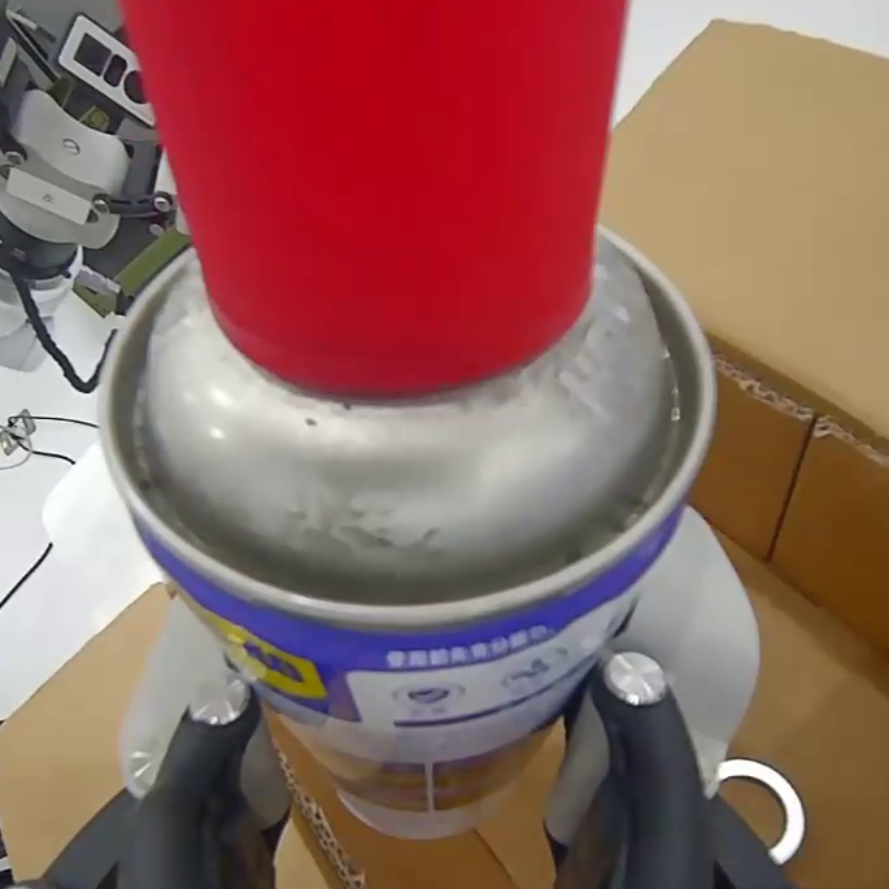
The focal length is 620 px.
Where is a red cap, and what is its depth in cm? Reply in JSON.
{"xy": [380, 75], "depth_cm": 3.7}
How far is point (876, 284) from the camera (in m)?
0.198
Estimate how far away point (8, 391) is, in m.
1.759
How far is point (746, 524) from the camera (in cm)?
32.0
